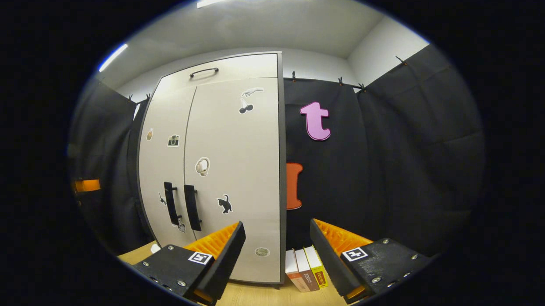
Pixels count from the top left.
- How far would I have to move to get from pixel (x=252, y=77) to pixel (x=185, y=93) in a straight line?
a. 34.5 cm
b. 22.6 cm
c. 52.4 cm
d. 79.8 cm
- b
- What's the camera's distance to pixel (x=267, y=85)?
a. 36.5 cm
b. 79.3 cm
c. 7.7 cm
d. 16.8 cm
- a
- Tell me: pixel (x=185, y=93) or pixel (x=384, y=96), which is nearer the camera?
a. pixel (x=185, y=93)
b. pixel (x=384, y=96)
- a
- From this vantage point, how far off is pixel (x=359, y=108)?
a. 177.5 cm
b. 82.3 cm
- b
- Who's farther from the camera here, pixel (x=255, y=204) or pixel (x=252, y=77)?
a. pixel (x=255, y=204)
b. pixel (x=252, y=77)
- b
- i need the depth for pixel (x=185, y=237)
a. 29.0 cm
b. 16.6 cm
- a
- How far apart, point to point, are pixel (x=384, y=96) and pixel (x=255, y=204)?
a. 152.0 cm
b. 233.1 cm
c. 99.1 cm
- c
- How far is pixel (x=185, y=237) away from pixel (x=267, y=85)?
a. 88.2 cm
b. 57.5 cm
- b
